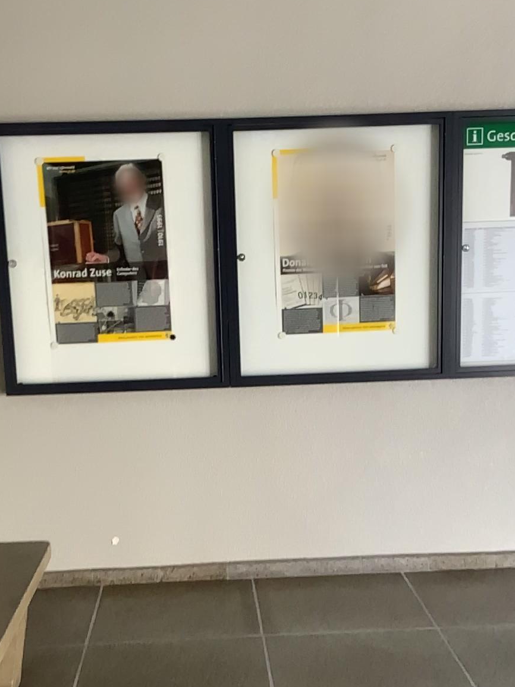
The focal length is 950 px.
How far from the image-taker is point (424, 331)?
4.20 meters

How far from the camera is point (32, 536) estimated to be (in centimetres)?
414

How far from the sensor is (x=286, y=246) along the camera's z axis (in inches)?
162

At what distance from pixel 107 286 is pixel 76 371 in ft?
1.28

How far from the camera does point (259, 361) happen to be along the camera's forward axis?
4.17 metres

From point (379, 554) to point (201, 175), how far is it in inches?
73.2

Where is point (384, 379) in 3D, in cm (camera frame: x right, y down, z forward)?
(56, 16, 422)

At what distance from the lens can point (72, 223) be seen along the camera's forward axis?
4052mm

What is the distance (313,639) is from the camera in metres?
3.53

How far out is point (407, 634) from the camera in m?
3.55

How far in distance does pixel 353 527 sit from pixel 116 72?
2217mm

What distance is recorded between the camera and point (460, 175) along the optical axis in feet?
13.6

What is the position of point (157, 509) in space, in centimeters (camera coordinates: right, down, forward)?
(-45, 74, 422)

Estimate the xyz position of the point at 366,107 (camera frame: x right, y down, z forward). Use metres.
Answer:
(0.46, -0.99, 4.10)

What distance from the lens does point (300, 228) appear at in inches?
162

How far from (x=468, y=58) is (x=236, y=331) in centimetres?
149
